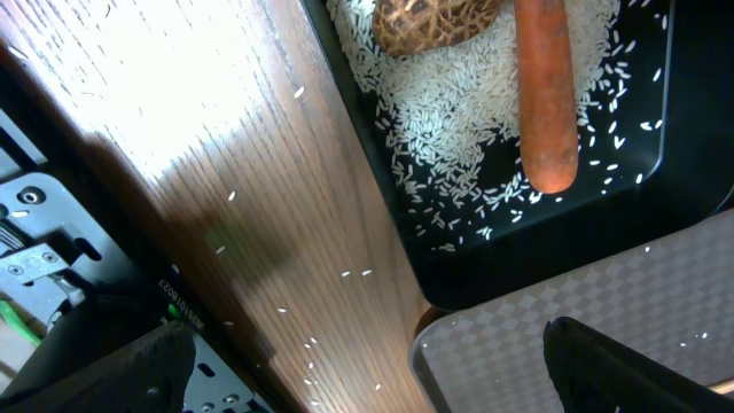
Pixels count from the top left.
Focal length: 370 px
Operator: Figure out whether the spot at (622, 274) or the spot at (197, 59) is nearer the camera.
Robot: the spot at (197, 59)
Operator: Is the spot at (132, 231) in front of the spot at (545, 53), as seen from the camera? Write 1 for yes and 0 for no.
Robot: 0
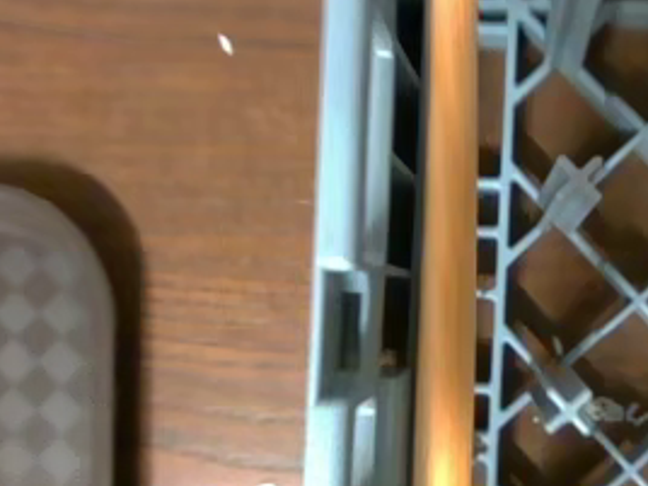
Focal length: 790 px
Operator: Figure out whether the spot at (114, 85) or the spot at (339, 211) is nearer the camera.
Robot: the spot at (339, 211)
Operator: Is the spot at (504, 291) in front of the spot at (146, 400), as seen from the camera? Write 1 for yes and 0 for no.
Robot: 1
